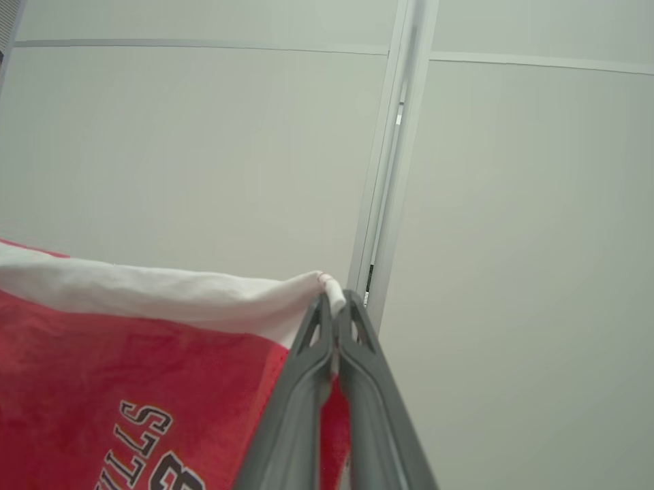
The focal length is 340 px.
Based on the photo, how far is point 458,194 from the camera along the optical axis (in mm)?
611

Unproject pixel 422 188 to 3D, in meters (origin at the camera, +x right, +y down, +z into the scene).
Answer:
(0.176, -0.104, 0.627)

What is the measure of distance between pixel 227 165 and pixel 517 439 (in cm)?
74.2

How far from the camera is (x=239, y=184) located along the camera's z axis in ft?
2.31

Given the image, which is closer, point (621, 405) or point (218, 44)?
point (621, 405)

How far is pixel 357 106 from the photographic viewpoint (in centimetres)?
67.6

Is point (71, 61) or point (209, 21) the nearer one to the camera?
point (209, 21)

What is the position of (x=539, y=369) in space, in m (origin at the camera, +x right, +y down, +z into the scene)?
(0.354, 0.207, 0.534)

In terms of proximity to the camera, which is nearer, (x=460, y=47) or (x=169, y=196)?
(x=460, y=47)

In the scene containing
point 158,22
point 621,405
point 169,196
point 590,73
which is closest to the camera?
point 621,405

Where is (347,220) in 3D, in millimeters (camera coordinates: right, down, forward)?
(39, -47, 646)

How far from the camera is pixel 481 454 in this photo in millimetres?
530

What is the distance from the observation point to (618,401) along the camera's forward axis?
500 mm

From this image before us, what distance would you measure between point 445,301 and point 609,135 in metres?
0.40

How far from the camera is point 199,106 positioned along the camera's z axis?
2.463 feet

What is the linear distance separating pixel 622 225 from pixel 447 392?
40.4cm

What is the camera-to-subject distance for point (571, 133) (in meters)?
0.58

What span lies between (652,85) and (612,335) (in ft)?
1.43

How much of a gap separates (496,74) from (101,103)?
0.86 meters

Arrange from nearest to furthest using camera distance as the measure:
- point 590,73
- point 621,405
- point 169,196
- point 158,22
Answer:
point 621,405 < point 590,73 < point 169,196 < point 158,22

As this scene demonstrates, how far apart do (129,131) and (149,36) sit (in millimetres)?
230

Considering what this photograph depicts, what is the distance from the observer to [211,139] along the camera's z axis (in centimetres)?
73.3

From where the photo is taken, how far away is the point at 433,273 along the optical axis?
598 mm
